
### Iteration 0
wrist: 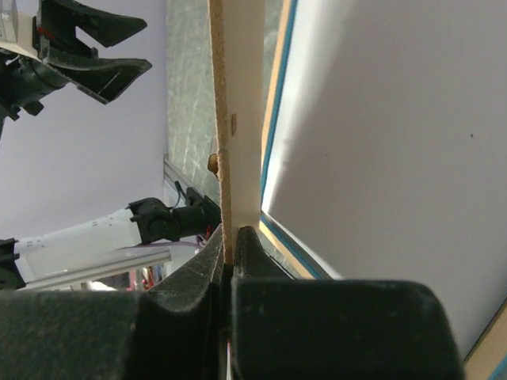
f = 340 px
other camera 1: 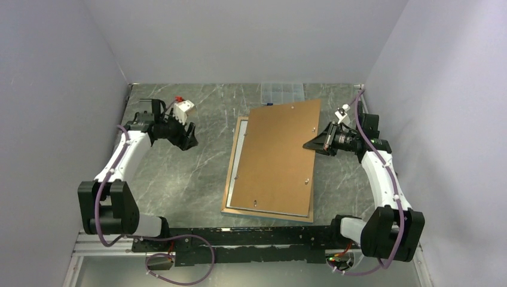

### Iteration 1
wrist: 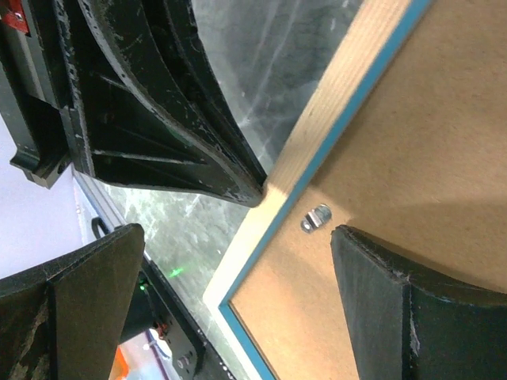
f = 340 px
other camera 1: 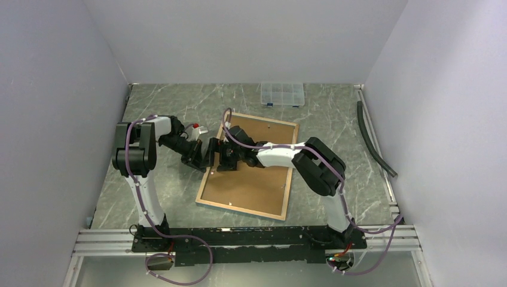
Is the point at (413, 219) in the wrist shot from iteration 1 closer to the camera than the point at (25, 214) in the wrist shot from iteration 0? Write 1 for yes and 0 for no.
1

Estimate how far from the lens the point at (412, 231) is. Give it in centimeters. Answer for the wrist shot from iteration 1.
12.6

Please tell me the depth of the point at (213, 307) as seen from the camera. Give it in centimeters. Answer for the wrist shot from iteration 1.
25.7

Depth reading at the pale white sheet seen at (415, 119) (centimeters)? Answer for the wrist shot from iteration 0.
28.9

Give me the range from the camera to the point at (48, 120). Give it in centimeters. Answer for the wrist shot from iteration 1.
13.2

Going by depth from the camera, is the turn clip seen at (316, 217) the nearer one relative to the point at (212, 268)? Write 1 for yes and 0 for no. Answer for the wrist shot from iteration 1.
1

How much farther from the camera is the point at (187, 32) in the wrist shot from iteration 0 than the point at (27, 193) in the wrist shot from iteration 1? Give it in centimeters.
14.4

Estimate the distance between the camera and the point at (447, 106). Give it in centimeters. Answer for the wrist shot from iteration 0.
26.5

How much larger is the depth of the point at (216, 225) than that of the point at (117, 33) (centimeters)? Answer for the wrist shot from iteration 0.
20.5

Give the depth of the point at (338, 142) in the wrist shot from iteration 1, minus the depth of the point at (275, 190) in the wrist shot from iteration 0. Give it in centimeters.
-34.9

